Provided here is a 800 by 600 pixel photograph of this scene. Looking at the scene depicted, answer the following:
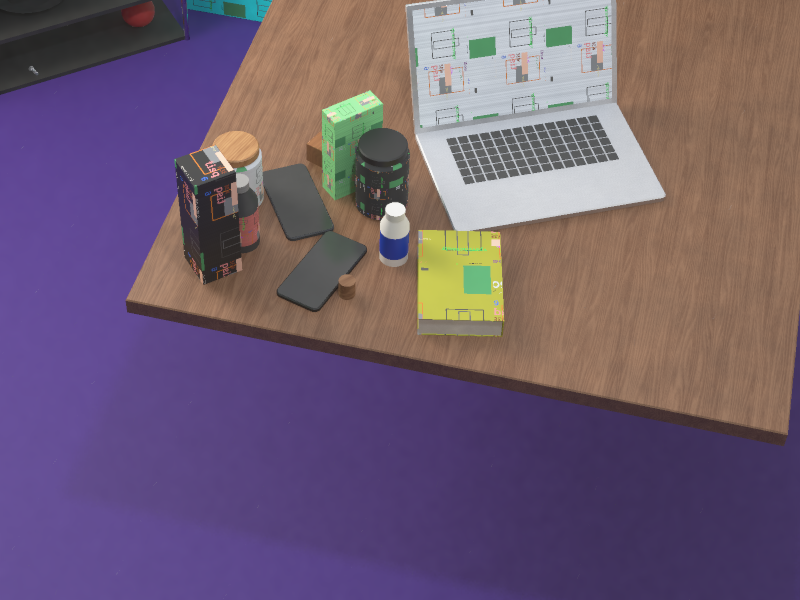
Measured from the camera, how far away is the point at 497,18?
8.449ft

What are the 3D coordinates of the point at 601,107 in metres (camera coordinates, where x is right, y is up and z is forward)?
(0.341, 0.326, 2.684)

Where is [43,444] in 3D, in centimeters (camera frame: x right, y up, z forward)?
(-68.3, -27.7, 304.0)

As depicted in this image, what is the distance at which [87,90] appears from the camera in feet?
12.275

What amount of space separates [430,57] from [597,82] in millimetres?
299

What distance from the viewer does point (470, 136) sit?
2.623 m

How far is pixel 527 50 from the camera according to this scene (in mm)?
2612

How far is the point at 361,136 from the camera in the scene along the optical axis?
244.2 centimetres

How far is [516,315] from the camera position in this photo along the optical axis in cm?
237.5

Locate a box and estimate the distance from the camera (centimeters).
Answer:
(345, 140), 244.9 centimeters

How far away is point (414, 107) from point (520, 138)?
0.601 feet

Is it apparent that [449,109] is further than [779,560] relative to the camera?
No

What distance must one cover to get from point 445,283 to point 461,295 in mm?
33

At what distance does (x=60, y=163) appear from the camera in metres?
3.570

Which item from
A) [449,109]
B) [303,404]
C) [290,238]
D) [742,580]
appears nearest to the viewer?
[290,238]

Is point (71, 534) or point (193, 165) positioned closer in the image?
point (193, 165)

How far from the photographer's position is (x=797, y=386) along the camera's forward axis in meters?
3.191

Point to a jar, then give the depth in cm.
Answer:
(381,171), 241.8 cm

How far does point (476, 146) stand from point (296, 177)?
0.992ft
